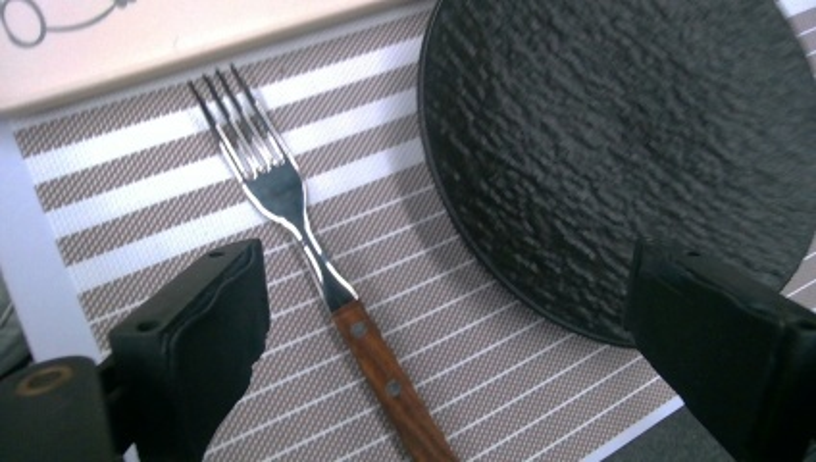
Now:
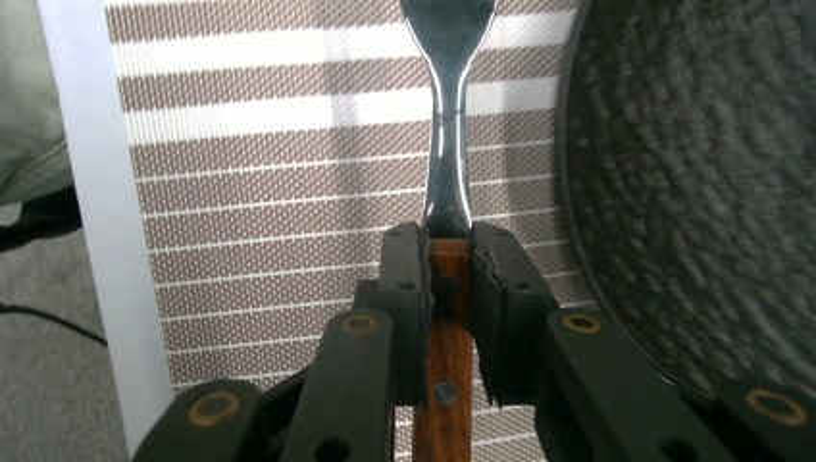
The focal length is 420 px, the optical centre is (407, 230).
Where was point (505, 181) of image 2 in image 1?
[412, 226]
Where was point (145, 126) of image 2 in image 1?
[83, 275]
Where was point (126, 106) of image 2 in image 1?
[67, 261]
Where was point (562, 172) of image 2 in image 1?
[448, 203]
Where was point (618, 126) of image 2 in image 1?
[479, 157]
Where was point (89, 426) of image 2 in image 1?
out of view
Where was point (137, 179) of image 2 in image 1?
[90, 322]
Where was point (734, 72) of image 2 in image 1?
[548, 96]
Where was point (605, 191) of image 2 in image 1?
[488, 208]
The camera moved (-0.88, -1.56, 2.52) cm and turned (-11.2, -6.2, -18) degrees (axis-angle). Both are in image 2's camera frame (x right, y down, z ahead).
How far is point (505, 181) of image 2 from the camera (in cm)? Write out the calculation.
Same point in image 1: (412, 226)
Lens distortion: small
Without the rotation = (412, 226) rotated by (11.2, 6.2, 18) degrees = (472, 153)
Parallax in x = 472 - 505 = -33 px
Pixels from centre = 472 - 407 = 65 px
Depth = (focal length * move right - pixels from centre * move ahead) / parallax = (420 * (-0.88) - 65 * 2.52) / (-33) = (-369.6 - 163.8) / (-33) = -533.4 / (-33) = 16.2 cm
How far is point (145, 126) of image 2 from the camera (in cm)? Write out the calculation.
Same point in image 1: (83, 275)
Lens distortion: small
Without the rotation = (83, 275) rotated by (11.2, 6.2, 18) degrees = (158, 103)
Parallax in y = 103 - 126 = -23 px
Pixels from centre = 103 - 230 = -127 px
Depth = (focal length * move down - pixels from centre * move ahead) / parallax = (420 * (-1.56) - (-127) * 2.52) / (-23) = (-655.2 - (-320.04)) / (-23) = -335.16 / (-23) = 14.6 cm
